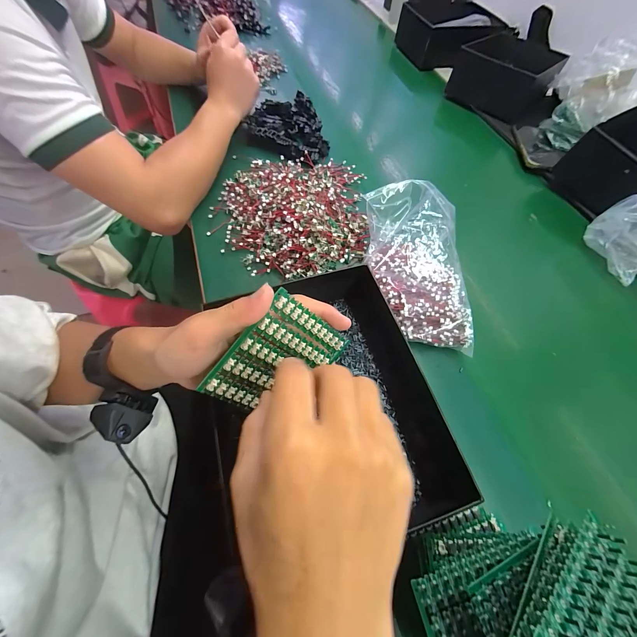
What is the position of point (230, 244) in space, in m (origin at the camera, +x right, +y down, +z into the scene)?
(-0.133, -0.111, 0.437)

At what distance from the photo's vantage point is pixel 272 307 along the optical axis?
192mm

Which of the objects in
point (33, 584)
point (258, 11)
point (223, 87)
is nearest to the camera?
point (33, 584)

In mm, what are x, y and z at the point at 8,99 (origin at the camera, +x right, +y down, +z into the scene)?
(-334, -236, 313)

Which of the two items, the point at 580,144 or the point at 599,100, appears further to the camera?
the point at 599,100

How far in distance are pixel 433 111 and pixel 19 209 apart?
921 mm

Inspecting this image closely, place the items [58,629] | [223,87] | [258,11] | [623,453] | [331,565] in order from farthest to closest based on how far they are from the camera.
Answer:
[258,11] > [223,87] > [623,453] > [58,629] > [331,565]

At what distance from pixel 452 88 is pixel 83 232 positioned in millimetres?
921

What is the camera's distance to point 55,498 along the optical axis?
0.237 metres

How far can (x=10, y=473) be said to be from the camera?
0.206 m

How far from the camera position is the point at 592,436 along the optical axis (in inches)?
17.07

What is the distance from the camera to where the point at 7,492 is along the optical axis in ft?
0.663

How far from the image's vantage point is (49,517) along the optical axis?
22.8 cm

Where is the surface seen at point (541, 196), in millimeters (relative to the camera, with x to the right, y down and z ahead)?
(465, -254, 606)

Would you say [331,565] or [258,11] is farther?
[258,11]

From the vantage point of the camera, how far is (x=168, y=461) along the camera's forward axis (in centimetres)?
40.6

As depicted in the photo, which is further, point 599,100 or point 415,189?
point 599,100

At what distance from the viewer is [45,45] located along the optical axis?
322 millimetres

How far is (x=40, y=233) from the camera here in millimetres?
546

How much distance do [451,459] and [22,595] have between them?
335mm

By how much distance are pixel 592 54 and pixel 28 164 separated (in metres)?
1.145

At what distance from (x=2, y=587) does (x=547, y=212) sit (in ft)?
2.848

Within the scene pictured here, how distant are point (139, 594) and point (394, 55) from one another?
4.340 ft
